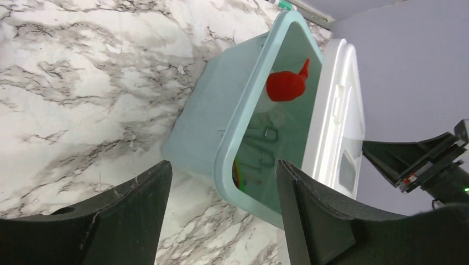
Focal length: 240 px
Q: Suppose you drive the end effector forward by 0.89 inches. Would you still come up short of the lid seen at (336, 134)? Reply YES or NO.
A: YES
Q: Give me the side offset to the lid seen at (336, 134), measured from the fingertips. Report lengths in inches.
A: right: 3.8 inches
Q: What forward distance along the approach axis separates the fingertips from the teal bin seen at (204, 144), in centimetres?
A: approximately 6.1 centimetres
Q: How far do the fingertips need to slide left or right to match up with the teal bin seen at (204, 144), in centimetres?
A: left: 2.4 centimetres
